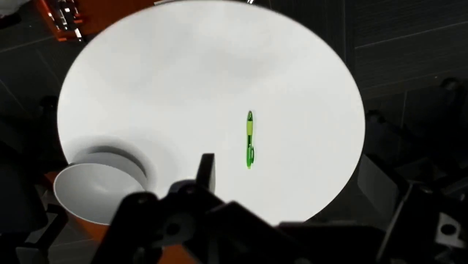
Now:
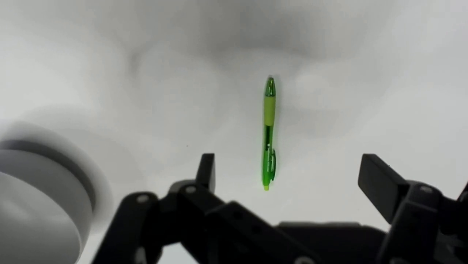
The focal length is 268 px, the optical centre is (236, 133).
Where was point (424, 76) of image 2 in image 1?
[328, 109]
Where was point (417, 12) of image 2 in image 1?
[321, 80]
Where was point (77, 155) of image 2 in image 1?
[137, 153]
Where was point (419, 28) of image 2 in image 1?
[323, 87]
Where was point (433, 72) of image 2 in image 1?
[333, 107]
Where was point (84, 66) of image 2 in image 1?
[147, 106]
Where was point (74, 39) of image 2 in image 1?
[144, 93]
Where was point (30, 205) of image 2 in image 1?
[104, 183]
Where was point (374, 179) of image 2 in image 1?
on the gripper
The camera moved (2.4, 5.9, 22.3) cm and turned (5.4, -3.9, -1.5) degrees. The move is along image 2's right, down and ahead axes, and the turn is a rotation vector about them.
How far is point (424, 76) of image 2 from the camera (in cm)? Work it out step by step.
In image 1: (328, 109)
Lens distortion: small
With the camera's turn undone = (328, 109) rotated by (-5.4, 3.9, 1.5) degrees = (349, 137)
Shift in x = 349 - 424 = -75 px
Pixels from centre = 349 - 236 = 113 px
Depth = (focal length * move right - pixels from centre * move ahead) / shift = (268 * 2.4 - 113 * 22.3) / (-75) = (643.2 - 2519.9) / (-75) = -1876.7 / (-75) = 25.0 cm
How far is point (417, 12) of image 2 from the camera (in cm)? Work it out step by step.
In image 1: (321, 80)
Lens distortion: small
With the camera's turn undone = (321, 80) rotated by (-5.4, 3.9, 1.5) degrees = (341, 107)
Shift in y = 107 - 12 = 95 px
Pixels from centre = 107 - 133 = -26 px
Depth = (focal length * move down - pixels from centre * move ahead) / shift = (268 * 5.9 - (-26) * 22.3) / 95 = (1581.2 - (-579.8)) / 95 = 2161 / 95 = 22.7 cm
